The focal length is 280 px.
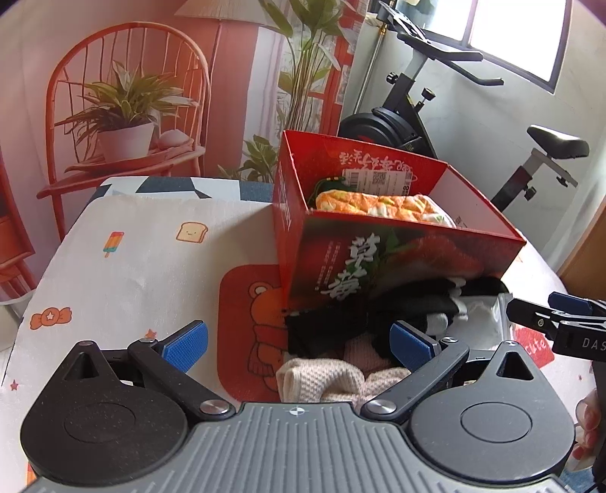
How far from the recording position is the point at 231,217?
428 millimetres

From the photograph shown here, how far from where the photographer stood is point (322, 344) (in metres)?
0.241

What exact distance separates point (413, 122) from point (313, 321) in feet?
3.428

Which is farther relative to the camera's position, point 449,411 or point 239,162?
point 239,162

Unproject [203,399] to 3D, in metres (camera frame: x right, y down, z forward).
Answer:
(-0.024, 0.036, 0.062)

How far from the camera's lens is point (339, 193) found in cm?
40.1

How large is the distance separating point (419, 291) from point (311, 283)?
11.2 centimetres

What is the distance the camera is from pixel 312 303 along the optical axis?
306mm

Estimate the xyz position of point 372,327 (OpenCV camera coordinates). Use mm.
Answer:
(70, 67, 258)

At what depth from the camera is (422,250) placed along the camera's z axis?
10.63 inches

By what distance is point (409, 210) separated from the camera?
37.9cm

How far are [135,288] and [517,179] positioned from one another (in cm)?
109.6

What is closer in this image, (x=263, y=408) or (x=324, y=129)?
(x=263, y=408)

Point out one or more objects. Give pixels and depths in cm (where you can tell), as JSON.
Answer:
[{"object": "orange bear mat", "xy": [254, 330], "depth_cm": 28.7}, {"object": "printed backdrop", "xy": [125, 94], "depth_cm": 47.3}, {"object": "red cardboard box", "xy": [402, 261], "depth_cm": 27.7}, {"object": "white cloth", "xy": [133, 273], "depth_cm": 30.7}, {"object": "orange patterned cloth", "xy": [383, 204], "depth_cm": 39.3}, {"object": "clear plastic packet", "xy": [481, 322]}]

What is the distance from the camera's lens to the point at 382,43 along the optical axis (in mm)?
1148

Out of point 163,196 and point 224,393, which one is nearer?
point 224,393

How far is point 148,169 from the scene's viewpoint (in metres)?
0.631

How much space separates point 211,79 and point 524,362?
76.7cm
